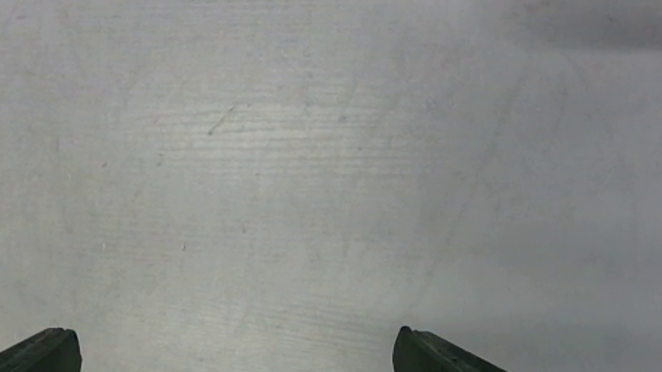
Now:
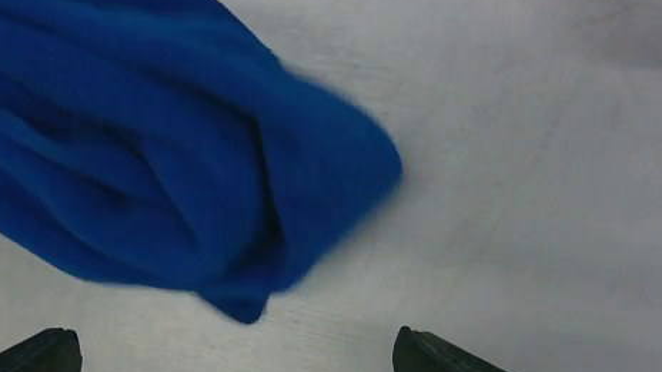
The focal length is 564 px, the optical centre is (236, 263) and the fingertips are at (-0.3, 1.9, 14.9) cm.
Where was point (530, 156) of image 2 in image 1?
[485, 143]
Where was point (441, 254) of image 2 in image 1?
[413, 247]
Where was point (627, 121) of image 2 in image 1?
[575, 102]
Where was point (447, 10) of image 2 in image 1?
[390, 13]
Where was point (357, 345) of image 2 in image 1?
[342, 345]
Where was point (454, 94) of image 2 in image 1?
[406, 92]
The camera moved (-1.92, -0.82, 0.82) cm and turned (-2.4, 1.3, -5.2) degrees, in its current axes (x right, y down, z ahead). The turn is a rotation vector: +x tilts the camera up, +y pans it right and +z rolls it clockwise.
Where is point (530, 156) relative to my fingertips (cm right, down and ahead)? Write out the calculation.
Same point in image 1: (485, 143)
Lens distortion: small
Without the rotation = (485, 143) rotated by (2.4, -1.3, 5.2) degrees = (483, 142)
Shift in x = 483 − 530 = -47 px
Pixels from centre = 483 − 236 = 247 px
Depth = (focal length × move right − pixels from centre × move ahead) ÷ shift = (564 × (-1.92) − 247 × 0.82) ÷ (-47) = (-1082.88 − 202.54) ÷ (-47) = -1285.42 ÷ (-47) = 27.3 cm
Right of the camera = (x − centre x) × depth ÷ focal length = (530 − 236) × 27.3 ÷ 564 = 14.2 cm
Down from the camera = (y − centre y) × depth ÷ focal length = (156 − 263) × 27.3 ÷ 564 = -5.2 cm
Offset = (right, down, depth) − fingertips = (14.2, -5.2, 27.3) − (-0.3, 1.9, 14.9) = (14.5, -7.1, 12.4) cm
Would the fingertips close on that exact spot? no
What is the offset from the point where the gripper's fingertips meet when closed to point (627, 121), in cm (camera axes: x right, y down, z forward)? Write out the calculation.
Same point in image 1: (575, 102)
Lens distortion: small
Without the rotation = (575, 102) rotated by (2.4, -1.3, 5.2) degrees = (576, 109)
Shift in x = 576 − 627 = -51 px
Pixels from centre = 576 − 236 = 340 px
Depth = (focal length × move right − pixels from centre × move ahead) ÷ shift = (564 × (-1.92) − 340 × 0.82) ÷ (-51) = (-1082.88 − 278.8) ÷ (-51) = -1361.68 ÷ (-51) = 26.7 cm
Right of the camera ≈ 18.8 cm
Down from the camera ≈ -6.8 cm
Offset = (right, down, depth) − fingertips = (18.8, -6.8, 26.7) − (-0.3, 1.9, 14.9) = (19.1, -8.7, 11.8) cm
Would the fingertips close on that exact spot? no
